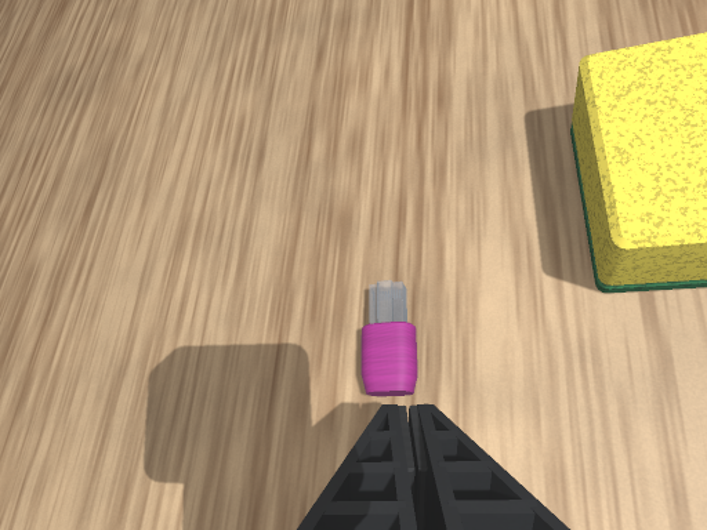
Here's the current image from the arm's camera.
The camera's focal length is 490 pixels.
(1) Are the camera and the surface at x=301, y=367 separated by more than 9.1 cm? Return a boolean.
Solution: true
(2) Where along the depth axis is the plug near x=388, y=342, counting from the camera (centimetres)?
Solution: 15.6 cm
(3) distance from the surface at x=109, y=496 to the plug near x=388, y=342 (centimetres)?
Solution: 11.9 cm
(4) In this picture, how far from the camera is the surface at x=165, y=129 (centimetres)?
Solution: 25.0 cm
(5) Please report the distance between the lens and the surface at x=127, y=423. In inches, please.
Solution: 7.4 in
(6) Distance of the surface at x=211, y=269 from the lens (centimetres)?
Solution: 20.6 cm
